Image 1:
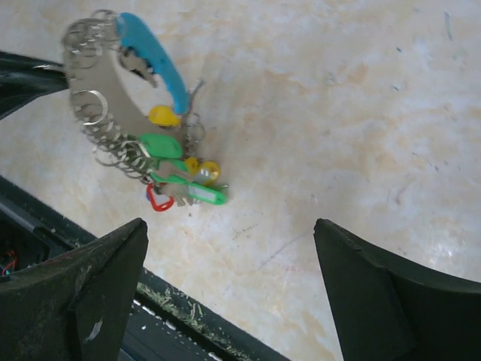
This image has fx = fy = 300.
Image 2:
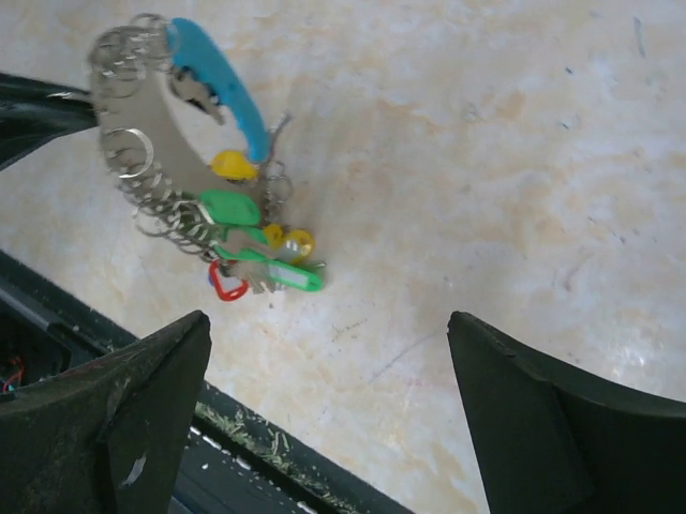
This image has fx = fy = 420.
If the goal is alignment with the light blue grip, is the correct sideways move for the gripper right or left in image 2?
left
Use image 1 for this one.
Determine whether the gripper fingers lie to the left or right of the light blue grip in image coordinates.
right
